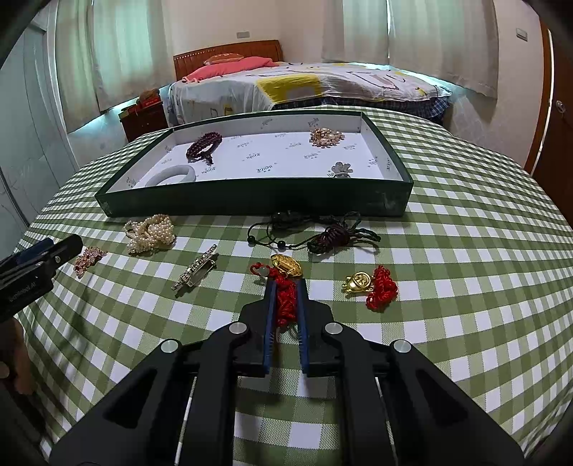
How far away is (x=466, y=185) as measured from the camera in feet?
0.676

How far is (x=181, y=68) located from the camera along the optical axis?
1737 mm

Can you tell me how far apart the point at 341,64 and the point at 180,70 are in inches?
67.06

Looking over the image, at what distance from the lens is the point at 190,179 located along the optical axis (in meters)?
0.233

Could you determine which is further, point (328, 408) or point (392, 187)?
point (392, 187)

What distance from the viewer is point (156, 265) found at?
15.5 centimetres

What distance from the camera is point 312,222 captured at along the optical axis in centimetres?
17.7

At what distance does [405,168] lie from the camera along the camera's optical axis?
162 mm

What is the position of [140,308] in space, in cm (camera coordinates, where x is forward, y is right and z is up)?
(12.6, -10.5, -5.5)

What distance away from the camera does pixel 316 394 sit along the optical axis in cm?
8.7

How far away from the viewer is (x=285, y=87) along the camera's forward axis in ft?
1.841

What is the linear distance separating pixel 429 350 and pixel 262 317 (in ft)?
0.323

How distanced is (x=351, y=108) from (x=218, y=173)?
16.52 inches

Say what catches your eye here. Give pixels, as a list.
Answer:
- red cord charm [284, 277]

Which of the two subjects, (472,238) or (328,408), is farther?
(472,238)

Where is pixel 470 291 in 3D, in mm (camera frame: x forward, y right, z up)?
(113, 132, -43)

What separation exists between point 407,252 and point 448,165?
203 mm

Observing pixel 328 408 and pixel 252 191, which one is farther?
pixel 252 191
